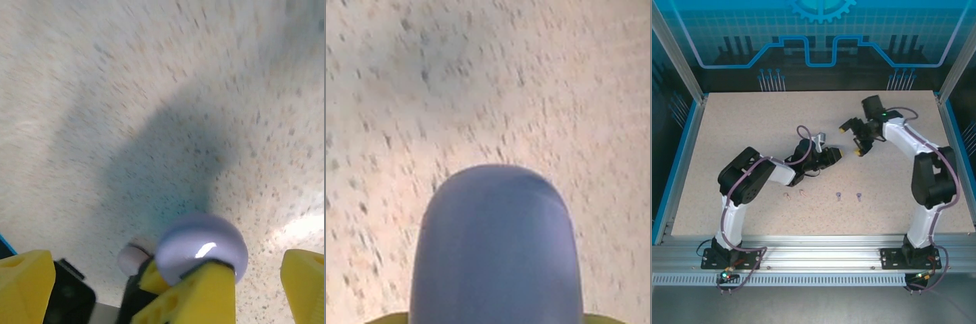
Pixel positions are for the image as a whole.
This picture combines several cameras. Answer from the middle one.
- Please estimate how far the round pale purple charging case at (492,317) lies from pixel (474,89).
- The distance of the round pale purple charging case at (492,317) from pixel (474,89) is about 16.7 cm.
- Which is closer to the camera if you compare the round pale purple charging case at (492,317) and pixel (474,89)?
- Comparing the round pale purple charging case at (492,317) and pixel (474,89), the smaller distance from the camera belongs to the round pale purple charging case at (492,317).
- is pixel (330,19) behind pixel (427,58) depth-wise
- No
- Which is the far one, pixel (485,211) or pixel (326,284)?
- In terms of distance to the camera, between pixel (485,211) and pixel (326,284) the larger belongs to pixel (326,284).
- quick q: pixel (421,56) under 10 cm from the cam?
- No
- Estimate the distance that separates pixel (427,58) and pixel (326,284).
- Taking depth into account, pixel (427,58) and pixel (326,284) are 8.5 cm apart.
